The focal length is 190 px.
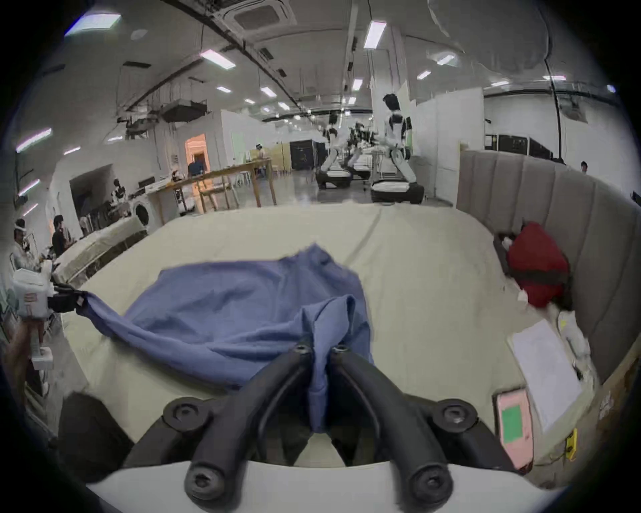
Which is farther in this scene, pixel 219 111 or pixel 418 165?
pixel 219 111

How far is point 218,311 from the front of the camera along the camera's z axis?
1.177 feet

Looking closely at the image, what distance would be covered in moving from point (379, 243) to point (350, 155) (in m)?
4.669

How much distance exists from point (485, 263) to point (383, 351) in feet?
1.469

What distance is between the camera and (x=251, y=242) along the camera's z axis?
0.660 metres

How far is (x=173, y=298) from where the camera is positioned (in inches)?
14.79

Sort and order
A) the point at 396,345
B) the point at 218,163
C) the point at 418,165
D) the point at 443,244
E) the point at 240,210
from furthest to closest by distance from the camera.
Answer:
the point at 218,163, the point at 418,165, the point at 240,210, the point at 443,244, the point at 396,345

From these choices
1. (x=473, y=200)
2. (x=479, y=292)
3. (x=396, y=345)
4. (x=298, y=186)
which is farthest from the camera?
(x=298, y=186)

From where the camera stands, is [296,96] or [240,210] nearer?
[240,210]

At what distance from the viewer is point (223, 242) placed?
2.253ft

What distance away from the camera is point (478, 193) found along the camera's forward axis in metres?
0.649

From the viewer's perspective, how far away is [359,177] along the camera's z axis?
4453 millimetres

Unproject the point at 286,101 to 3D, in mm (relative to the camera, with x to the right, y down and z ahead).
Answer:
(-1398, -6408, 6029)

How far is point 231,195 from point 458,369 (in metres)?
3.736

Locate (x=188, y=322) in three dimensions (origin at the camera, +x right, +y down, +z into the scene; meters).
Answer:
(-0.275, 0.137, 0.317)

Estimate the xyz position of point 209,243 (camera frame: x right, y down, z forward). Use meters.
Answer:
(-0.457, -0.056, 0.693)

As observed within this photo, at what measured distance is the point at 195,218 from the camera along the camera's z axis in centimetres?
109.6

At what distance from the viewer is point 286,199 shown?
10.870ft

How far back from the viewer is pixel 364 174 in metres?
4.361

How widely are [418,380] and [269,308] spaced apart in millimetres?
297

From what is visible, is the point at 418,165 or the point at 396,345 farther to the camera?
the point at 418,165

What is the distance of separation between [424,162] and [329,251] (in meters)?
3.370

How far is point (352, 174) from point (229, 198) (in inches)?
94.79
